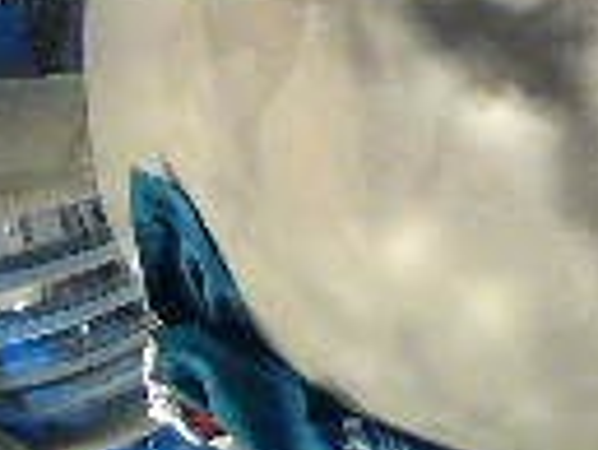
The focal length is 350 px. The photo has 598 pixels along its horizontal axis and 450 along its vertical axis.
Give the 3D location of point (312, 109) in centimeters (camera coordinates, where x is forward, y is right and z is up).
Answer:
(16.9, 0.5, 5.4)

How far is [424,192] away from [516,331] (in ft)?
0.25

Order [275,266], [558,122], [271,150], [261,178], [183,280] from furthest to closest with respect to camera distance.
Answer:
[183,280], [275,266], [261,178], [271,150], [558,122]

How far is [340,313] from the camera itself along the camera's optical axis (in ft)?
0.78

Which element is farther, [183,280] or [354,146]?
[183,280]

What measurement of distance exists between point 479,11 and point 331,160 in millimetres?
103

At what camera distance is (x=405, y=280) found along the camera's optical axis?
0.18 m

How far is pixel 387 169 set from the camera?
15.0cm

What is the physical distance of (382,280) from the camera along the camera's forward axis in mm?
190

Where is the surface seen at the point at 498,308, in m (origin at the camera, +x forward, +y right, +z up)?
(0.145, 0.077, -0.042)

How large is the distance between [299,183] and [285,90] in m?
0.05

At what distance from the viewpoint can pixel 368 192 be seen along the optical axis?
0.17m

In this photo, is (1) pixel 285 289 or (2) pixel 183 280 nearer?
(1) pixel 285 289

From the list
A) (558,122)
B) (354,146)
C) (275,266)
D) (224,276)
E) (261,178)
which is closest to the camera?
(558,122)

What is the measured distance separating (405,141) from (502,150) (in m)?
0.04

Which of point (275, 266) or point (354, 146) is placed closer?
point (354, 146)

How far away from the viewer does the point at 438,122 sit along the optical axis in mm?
120

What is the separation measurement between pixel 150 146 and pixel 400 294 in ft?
1.06

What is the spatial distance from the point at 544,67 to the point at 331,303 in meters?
0.19

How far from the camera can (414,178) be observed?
0.14m

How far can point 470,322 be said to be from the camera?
0.528 ft

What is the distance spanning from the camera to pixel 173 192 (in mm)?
358

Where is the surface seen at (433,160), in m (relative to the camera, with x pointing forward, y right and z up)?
(0.130, 0.050, 0.022)
